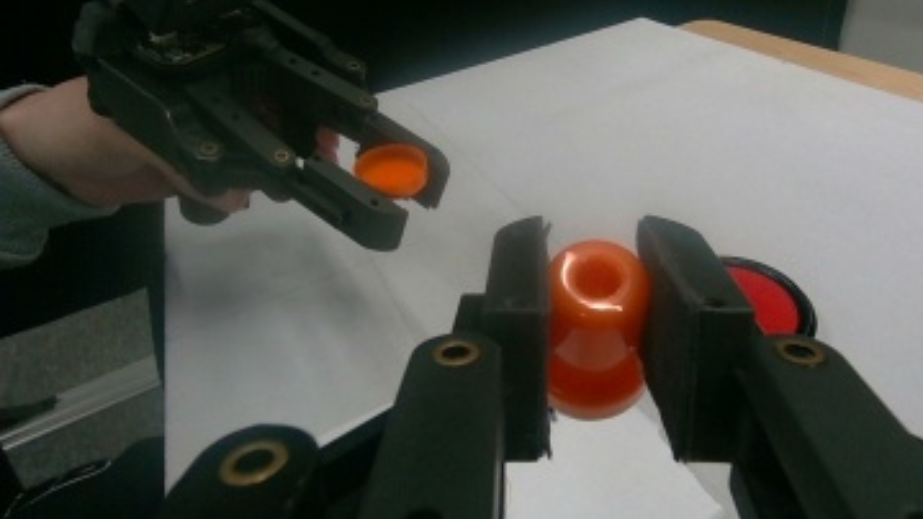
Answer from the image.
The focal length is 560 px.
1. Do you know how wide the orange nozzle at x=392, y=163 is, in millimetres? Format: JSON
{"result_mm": 25}
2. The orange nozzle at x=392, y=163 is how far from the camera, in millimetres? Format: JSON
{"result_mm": 207}
